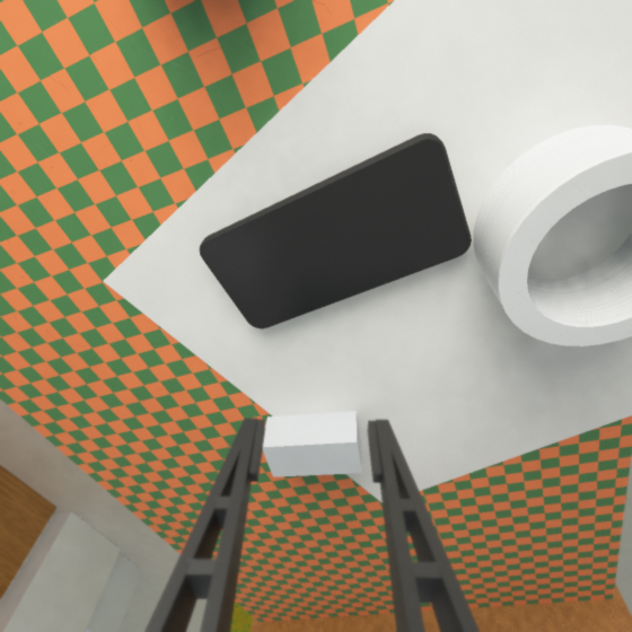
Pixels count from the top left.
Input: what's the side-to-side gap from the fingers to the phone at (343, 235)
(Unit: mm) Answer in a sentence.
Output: The side-to-side move that centers the gripper on the phone at (343, 235) is 14 mm to the right.
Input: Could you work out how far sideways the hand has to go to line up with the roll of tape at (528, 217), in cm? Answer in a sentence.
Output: Laterally, the roll of tape at (528, 217) lies away from the gripper tips by 9.4 cm to the right.
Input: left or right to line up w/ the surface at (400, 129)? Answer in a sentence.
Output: Relative to the end effector, the surface at (400, 129) falls on the right.
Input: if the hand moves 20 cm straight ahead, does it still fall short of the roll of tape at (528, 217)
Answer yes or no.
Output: no
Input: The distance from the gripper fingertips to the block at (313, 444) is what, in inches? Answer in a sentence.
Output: Measured from the fingertips, the block at (313, 444) is 8.1 in away.
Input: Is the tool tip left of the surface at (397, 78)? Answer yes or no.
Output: yes
